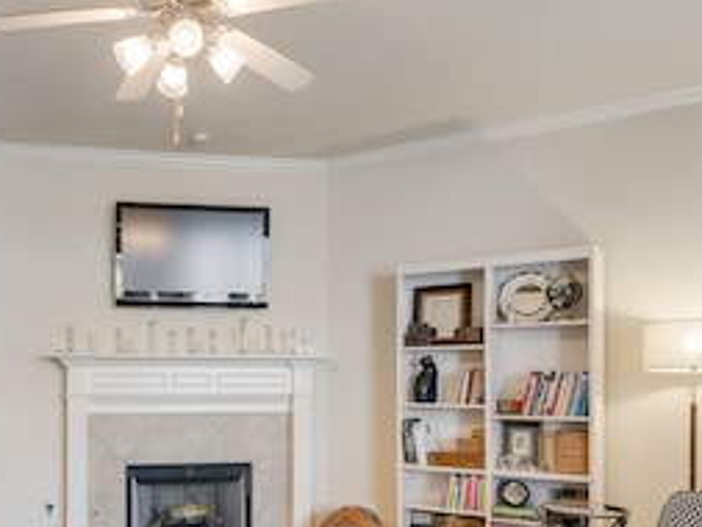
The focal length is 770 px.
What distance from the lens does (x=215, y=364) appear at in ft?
17.1

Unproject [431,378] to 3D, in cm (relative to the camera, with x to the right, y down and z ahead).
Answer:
(49, 77, 507)

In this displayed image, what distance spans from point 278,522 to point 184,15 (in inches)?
149

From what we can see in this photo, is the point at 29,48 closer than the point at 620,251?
Yes

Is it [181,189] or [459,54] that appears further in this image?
[181,189]

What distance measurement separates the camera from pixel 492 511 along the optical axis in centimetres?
464

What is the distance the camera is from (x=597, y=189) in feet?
16.2

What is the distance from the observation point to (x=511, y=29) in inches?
151

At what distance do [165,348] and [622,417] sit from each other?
9.55ft

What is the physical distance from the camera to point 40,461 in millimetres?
4802

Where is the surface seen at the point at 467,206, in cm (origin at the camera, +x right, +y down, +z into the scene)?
(70, -33, 528)

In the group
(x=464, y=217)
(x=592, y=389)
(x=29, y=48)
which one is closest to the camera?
(x=29, y=48)

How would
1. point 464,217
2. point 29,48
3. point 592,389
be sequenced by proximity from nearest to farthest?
point 29,48 → point 592,389 → point 464,217

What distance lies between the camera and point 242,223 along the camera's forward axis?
214 inches

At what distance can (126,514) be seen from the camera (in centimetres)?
491

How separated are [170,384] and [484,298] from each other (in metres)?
2.12

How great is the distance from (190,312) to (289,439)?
1.15m

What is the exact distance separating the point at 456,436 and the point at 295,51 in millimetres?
2644

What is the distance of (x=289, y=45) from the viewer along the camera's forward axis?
12.5 ft

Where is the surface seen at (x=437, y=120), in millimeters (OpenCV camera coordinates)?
(474, -828, 5044)

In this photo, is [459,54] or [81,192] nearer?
[459,54]

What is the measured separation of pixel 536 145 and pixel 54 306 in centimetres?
326

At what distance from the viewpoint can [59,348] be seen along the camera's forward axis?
4.98 metres
